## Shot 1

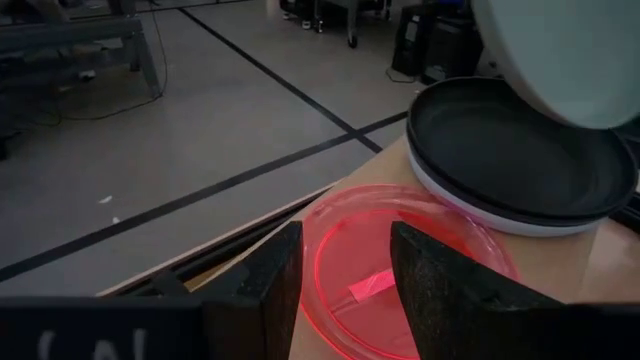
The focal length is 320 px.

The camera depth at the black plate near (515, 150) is 308 millimetres.
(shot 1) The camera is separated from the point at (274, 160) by 2025 millimetres.
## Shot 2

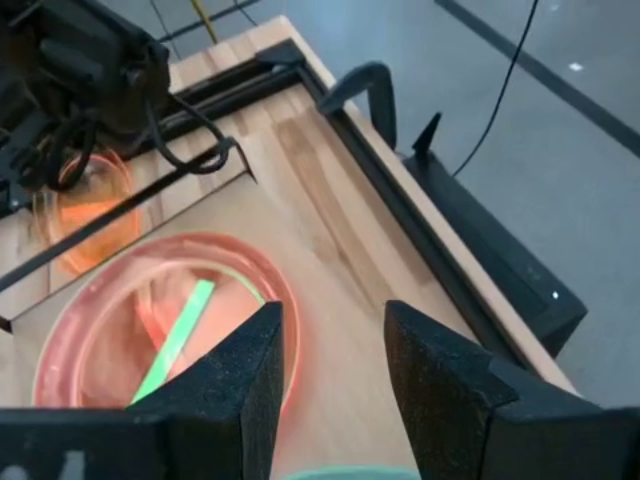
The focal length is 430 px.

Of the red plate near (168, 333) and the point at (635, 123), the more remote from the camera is the point at (635, 123).
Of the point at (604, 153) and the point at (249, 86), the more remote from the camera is the point at (604, 153).
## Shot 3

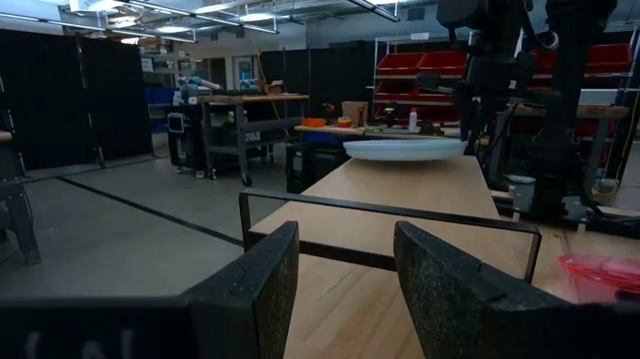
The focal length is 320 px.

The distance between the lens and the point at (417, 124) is 3530 millimetres.
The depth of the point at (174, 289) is 1927 millimetres.
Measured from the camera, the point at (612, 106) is 2483 millimetres away.
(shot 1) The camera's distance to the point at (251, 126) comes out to 2307 millimetres.
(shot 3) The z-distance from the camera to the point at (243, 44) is 5580 millimetres.
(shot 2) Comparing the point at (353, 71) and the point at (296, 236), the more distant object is the point at (353, 71).
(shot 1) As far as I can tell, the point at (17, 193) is 1717 millimetres from the camera.
